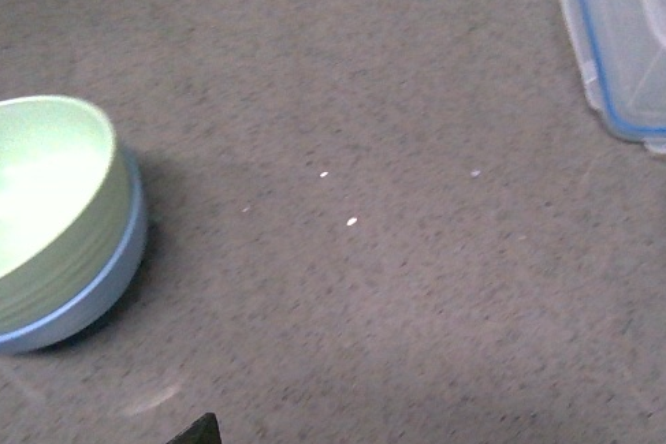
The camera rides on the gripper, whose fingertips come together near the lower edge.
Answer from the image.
Give the straight-line distance between the blue bowl at (103, 291) and the tool tip. I need it in m.
0.198
I need the distance between the fingertips and the green bowl at (38, 175). I need it in m.
0.284
